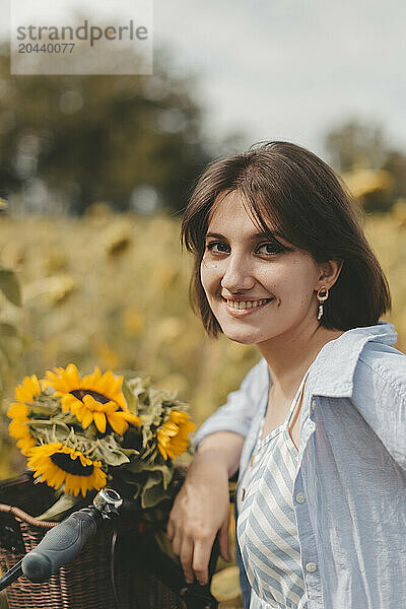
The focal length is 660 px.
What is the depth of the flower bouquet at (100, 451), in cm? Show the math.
Edges: (8, 427), (193, 427)
True size ≈ 30.8 cm
Size in pixels = 193 − 8 = 185 px
Distance from the camera = focal length × true size ÷ size in pixels = 660 × 30.8 ÷ 185 = 109.9 cm
